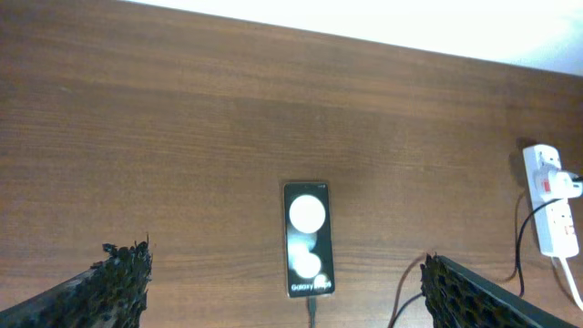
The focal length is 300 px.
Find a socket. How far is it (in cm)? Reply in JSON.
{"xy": [553, 218], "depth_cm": 53.3}
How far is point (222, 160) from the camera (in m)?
0.45
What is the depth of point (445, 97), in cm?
57.8
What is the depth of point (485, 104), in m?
0.60
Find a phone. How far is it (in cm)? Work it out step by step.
Position in the image: (308, 227)
Edge pixels: (304, 182), (311, 295)
Apparent size = √((311 − 304)² + (295 − 182)²) = 113 px
True size ≈ 16.5 cm
Distance = focal length × true size ÷ apparent size = 300 × 16.5 ÷ 113 = 43.8 cm
